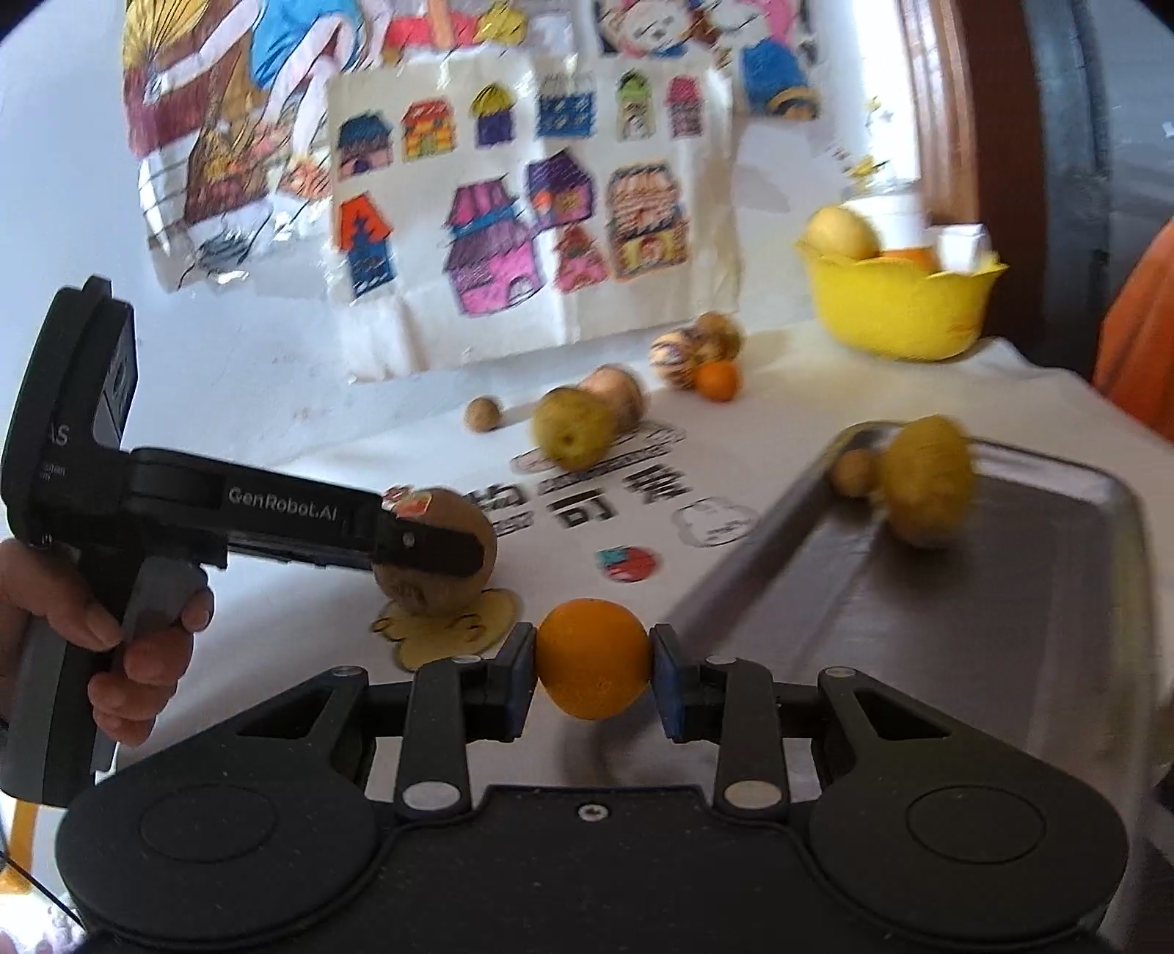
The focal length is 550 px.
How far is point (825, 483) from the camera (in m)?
0.281
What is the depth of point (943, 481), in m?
0.213
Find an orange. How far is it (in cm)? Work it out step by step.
Pixel: (593, 657)
Endpoints: (593, 599), (593, 720)
Size in the image = 720 − 599 = 121 px
Real size ≈ 3.0 cm
Depth = focal length × real size / size in the image = 550 × 3.0 / 121 = 13.6 cm
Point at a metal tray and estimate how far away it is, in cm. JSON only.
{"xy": [1028, 588], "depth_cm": 19.2}
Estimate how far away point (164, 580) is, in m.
0.149
